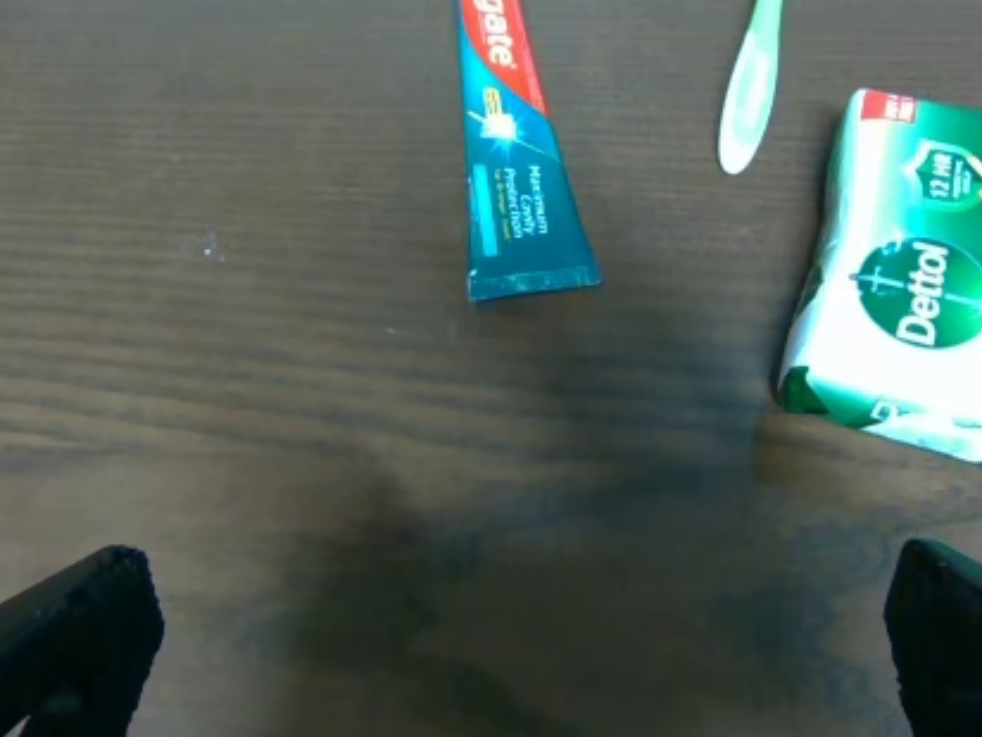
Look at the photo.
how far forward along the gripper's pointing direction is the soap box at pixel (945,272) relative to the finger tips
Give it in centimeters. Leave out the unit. 8.3
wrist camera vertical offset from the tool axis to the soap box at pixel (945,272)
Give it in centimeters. up by 0.6
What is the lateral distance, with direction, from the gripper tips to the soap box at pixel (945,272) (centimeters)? right by 9.7
